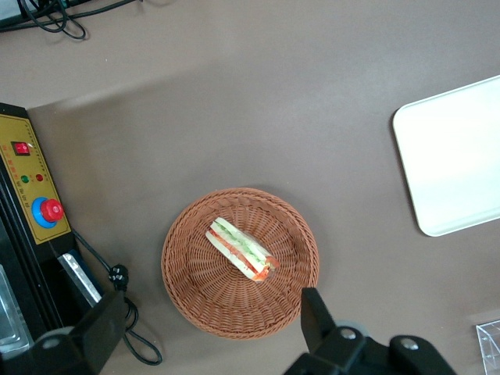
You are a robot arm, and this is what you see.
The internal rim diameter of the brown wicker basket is 270mm.
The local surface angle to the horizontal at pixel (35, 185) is 85°.
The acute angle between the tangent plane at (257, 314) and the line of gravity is 43°.
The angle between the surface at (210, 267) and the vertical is 86°.
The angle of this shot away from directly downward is 5°.
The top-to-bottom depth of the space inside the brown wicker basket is 48mm.
